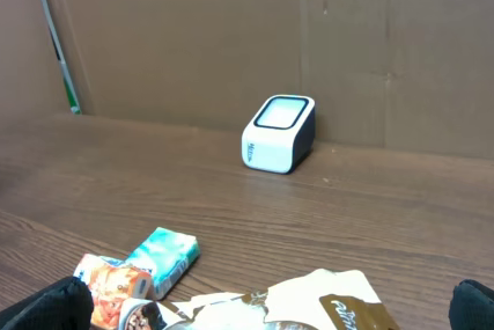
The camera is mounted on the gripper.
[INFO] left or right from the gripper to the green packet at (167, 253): Left
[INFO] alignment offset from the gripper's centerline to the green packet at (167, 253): Left by 10.8 cm, down by 17.1 cm
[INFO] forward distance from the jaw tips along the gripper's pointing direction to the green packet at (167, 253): 23.2 cm
